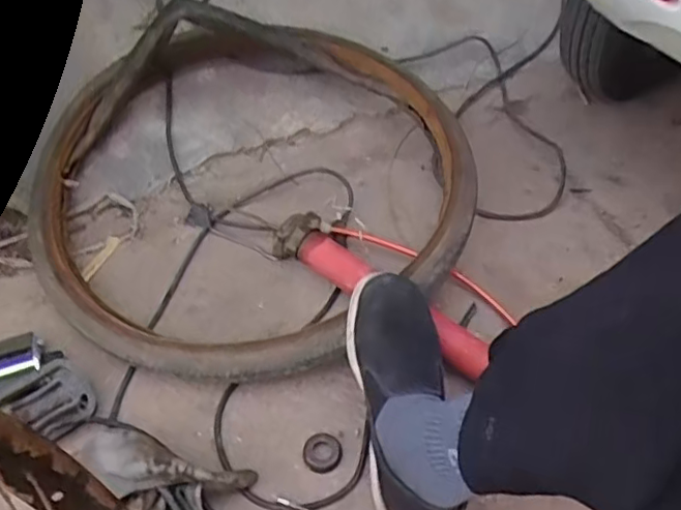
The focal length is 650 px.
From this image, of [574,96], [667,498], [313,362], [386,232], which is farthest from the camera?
[574,96]

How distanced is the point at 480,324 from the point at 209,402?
33.6 cm

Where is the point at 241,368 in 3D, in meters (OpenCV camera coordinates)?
(-0.107, 0.123, 0.707)

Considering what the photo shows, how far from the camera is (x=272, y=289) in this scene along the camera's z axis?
82.7 centimetres

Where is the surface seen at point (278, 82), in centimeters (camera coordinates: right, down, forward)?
(-9.6, -27.1, 102.0)

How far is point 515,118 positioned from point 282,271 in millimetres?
471

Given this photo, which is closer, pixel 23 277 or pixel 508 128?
pixel 23 277

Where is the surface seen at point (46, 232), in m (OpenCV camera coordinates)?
(-0.367, -0.028, 0.817)

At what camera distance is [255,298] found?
2.716 feet

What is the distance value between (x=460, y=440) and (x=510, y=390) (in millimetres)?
72

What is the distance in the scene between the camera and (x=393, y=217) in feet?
3.02

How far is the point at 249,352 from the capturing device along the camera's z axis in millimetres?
707

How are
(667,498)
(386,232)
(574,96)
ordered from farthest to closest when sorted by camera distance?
(574,96), (386,232), (667,498)

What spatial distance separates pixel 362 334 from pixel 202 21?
567 mm

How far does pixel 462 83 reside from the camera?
41.17 inches

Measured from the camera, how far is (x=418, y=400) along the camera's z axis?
1.949ft

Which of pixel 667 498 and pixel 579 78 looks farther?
pixel 579 78

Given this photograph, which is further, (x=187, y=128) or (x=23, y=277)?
(x=187, y=128)

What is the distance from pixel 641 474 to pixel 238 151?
73.4 centimetres

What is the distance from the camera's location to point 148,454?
2.099 ft

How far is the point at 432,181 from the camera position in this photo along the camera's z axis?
3.046 feet

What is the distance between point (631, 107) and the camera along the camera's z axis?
1083mm

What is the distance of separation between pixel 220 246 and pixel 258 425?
0.874 feet
